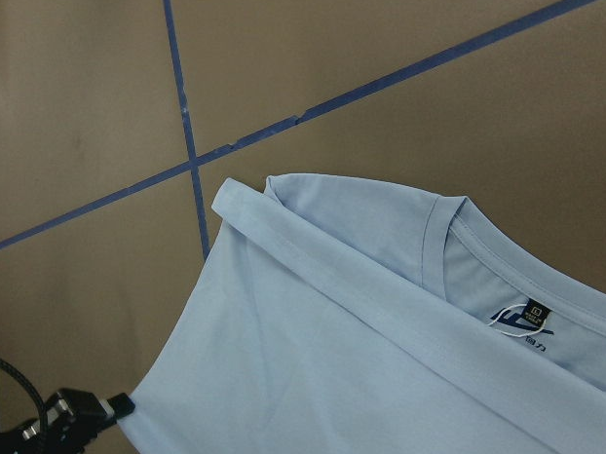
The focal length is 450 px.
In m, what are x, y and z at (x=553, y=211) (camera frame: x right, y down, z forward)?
(0.172, -0.010, 0.308)

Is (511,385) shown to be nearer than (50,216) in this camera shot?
Yes

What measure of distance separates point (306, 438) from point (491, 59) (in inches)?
13.29

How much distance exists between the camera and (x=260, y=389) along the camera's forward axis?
407mm

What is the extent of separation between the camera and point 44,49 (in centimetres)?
62.3

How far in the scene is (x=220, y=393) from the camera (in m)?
0.427

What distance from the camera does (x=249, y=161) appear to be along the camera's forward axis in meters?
0.436

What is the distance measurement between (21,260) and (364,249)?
0.487 metres

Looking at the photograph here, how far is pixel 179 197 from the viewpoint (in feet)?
1.560

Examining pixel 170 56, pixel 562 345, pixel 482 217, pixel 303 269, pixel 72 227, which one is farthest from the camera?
pixel 72 227

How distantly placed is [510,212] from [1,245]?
2.129ft

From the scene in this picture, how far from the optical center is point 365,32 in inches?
15.27

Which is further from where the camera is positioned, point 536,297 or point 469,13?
point 469,13

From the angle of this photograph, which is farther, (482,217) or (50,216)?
(50,216)

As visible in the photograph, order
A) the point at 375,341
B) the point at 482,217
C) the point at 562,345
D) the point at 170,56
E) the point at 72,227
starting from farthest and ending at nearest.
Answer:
the point at 72,227, the point at 170,56, the point at 375,341, the point at 482,217, the point at 562,345

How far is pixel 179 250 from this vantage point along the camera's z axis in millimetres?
469

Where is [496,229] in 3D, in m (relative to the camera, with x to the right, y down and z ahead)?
(0.140, 0.002, 0.325)

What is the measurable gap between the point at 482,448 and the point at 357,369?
4.11 inches

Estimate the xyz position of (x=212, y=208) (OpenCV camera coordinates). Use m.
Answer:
(-0.090, -0.019, 0.449)

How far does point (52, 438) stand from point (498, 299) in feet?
1.152

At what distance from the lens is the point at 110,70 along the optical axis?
549mm

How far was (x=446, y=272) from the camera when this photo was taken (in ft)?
1.111

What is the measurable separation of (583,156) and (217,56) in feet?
1.139
